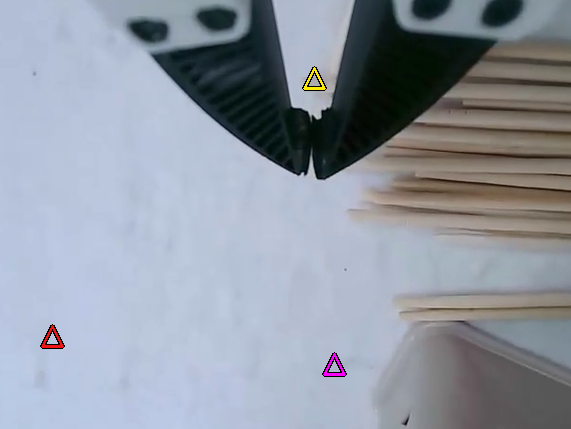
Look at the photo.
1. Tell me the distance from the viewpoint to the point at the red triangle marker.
approx. 25.1 cm
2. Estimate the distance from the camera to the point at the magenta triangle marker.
approx. 21.0 cm
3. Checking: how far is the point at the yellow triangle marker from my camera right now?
approx. 16.6 cm
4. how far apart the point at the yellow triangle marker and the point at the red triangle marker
approx. 21.3 cm
